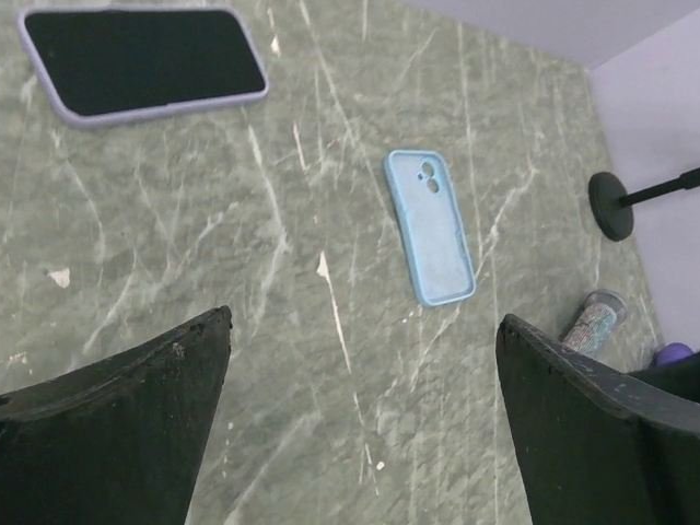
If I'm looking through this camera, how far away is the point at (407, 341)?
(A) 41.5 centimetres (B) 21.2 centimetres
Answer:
A
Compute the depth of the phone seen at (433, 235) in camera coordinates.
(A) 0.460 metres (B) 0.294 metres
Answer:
A
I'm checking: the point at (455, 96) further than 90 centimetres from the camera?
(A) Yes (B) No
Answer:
B
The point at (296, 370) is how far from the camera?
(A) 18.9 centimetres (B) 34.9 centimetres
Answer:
B
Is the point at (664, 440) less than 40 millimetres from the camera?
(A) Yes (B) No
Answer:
B
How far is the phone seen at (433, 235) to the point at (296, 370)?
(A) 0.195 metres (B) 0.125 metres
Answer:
A
